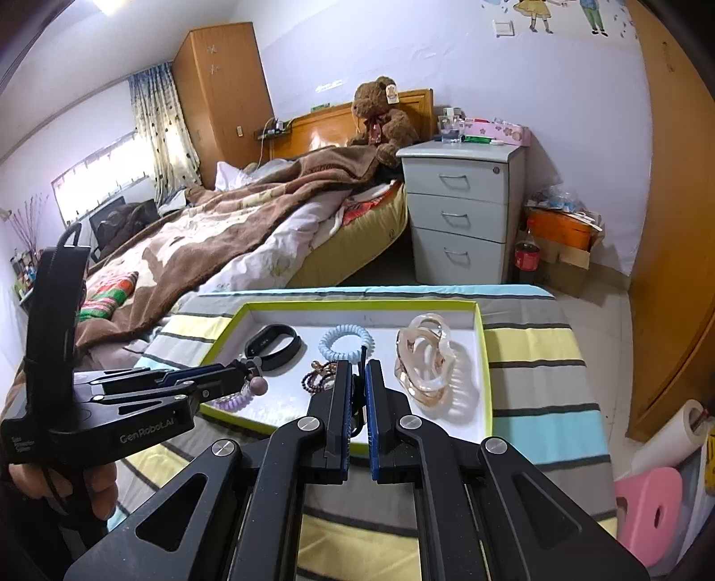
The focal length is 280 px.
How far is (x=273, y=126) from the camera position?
174.7 cm

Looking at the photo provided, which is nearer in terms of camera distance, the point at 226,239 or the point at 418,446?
the point at 418,446

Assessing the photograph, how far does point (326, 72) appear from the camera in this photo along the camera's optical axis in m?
1.35

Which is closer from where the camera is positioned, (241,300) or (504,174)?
(241,300)

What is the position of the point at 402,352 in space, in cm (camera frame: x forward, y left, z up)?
(21.6, -3.7, -4.2)

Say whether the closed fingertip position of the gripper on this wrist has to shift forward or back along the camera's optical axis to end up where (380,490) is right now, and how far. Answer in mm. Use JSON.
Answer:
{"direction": "forward", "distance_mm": 37}

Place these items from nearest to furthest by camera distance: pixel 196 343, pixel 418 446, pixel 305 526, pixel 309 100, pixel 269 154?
pixel 418 446 < pixel 305 526 < pixel 196 343 < pixel 309 100 < pixel 269 154

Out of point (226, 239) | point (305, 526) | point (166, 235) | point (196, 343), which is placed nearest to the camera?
point (305, 526)

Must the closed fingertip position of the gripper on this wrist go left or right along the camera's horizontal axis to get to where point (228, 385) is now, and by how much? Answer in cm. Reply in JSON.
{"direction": "left", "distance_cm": 9.2}

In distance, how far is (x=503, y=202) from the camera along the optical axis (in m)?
0.75

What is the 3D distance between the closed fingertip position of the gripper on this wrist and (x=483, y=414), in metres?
0.13

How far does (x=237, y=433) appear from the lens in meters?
0.22

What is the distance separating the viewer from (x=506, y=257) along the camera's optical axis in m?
0.89

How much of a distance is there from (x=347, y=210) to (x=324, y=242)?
0.18 meters

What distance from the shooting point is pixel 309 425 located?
7.4cm

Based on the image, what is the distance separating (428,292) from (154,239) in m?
1.29

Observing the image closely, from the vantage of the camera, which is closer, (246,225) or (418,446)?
(418,446)

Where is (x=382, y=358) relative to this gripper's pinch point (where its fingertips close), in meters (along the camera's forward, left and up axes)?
(0.138, -0.025, -0.021)

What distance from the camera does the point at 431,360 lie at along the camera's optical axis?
0.804 feet

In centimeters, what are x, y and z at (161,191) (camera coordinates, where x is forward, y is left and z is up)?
(200.4, 185.4, 103.7)

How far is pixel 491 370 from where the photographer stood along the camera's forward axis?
0.752 feet

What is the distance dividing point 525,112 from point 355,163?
0.81m

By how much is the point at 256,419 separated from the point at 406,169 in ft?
3.08

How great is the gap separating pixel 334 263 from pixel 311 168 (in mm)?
520

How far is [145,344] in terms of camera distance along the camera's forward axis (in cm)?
47.9

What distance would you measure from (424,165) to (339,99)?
105.4cm

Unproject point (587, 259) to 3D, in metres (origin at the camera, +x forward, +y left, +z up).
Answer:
(0.766, -0.886, 0.154)
